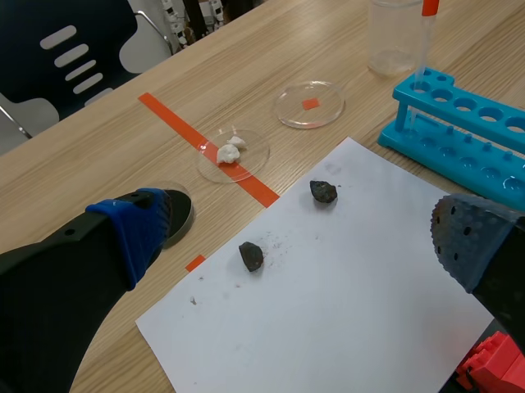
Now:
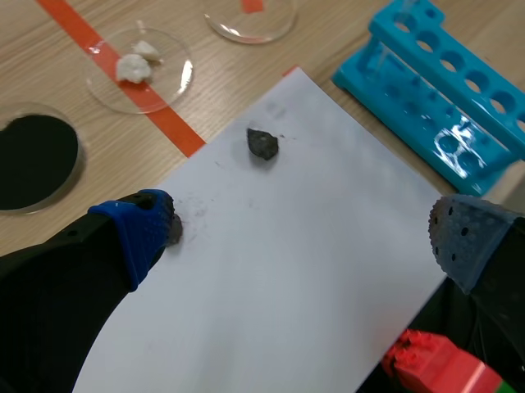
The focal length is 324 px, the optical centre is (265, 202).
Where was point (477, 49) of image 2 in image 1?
[510, 102]
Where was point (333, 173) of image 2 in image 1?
[386, 209]
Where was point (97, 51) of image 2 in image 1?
[204, 147]
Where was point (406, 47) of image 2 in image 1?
[424, 102]
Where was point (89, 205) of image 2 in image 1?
[196, 244]
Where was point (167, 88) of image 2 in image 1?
[251, 163]
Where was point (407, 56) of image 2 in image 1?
[426, 108]
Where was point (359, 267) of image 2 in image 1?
[419, 283]
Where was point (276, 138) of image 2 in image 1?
[333, 186]
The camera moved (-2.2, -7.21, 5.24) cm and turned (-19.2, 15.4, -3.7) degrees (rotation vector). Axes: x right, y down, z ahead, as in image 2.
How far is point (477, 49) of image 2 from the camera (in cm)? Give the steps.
Same point in image 1: (510, 102)
Lens distortion: small
With the camera's turn undone = (510, 102) rotated by (19.2, -15.4, 3.7) degrees = (428, 7)
Parallax in x = 428 - 477 = -49 px
Pixels from centre = 428 - 265 = 163 px
Depth = (focal length * move right - pixels from centre * move ahead) / parallax = (324 * (-2.2) - 163 * 5.24) / (-49) = (-712.8 - 854.12) / (-49) = -1566.92 / (-49) = 32.0 cm
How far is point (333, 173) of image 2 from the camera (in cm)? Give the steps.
Same point in image 1: (386, 209)
Lens distortion: small
With the camera's turn undone = (386, 209) rotated by (19.2, -15.4, 3.7) degrees = (299, 105)
Parallax in y = 105 - 173 = -68 px
Pixels from centre = 105 - 202 = -97 px
Depth = (focal length * move down - pixels from centre * move ahead) / parallax = (324 * (-7.21) - (-97) * 5.24) / (-68) = (-2336.04 - (-508.28)) / (-68) = -1827.76 / (-68) = 26.9 cm
